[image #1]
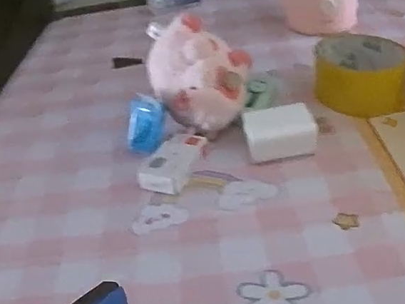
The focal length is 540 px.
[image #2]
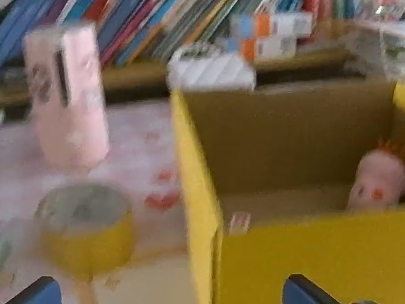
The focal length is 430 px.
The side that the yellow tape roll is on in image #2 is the left.
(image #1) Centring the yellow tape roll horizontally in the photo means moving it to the left.
